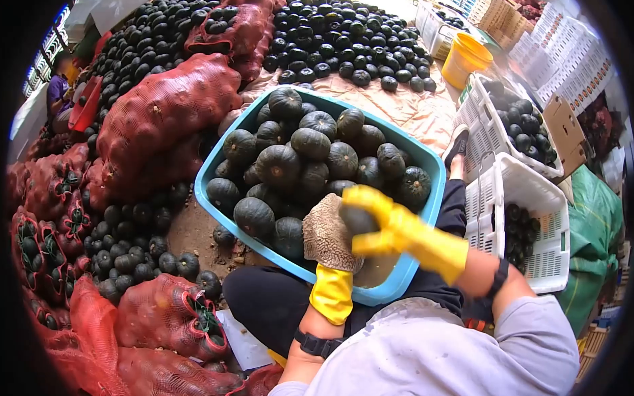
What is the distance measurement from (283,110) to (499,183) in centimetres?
67.8

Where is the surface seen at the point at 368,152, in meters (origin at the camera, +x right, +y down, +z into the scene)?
(0.150, -0.134, 0.587)

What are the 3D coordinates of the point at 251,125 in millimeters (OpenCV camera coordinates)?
(-191, -209, 559)

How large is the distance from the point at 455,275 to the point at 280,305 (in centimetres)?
31.7

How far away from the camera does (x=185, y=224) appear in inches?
30.39

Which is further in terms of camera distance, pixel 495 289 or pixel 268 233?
pixel 268 233

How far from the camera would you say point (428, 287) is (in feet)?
1.54

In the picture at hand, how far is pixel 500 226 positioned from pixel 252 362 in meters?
0.94

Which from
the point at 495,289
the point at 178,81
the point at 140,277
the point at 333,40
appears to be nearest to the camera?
the point at 495,289

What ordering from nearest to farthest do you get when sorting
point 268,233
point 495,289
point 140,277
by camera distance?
point 495,289
point 268,233
point 140,277

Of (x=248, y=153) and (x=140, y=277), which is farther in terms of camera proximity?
(x=140, y=277)

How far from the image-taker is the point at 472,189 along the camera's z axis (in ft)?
2.11

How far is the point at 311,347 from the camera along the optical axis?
29.1cm

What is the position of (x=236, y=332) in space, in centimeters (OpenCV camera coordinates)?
(-30.2, 50.3, 61.1)

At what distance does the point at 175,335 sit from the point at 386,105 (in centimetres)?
128.3

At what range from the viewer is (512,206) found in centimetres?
65.9

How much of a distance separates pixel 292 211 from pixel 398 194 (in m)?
0.28

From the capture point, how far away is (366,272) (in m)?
0.51

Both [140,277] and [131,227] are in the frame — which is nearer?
[140,277]

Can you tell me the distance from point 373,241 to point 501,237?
1.406 feet

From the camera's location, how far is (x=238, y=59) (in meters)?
0.87

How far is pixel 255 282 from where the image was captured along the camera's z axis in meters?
0.35

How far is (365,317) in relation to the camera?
368 mm
